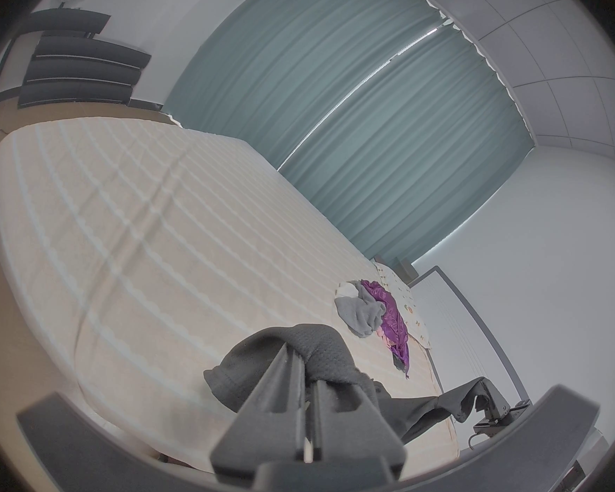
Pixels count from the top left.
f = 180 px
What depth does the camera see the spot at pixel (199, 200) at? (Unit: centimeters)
Depth: 45.6 cm.
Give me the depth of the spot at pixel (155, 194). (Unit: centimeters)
Depth: 34.1 cm.
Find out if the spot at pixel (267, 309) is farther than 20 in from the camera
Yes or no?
No.
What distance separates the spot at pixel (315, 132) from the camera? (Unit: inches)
Looks like 56.9 in.
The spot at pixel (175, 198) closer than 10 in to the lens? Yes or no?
No.
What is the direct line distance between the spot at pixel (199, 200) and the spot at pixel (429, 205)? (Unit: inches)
Straight line: 74.9 in.
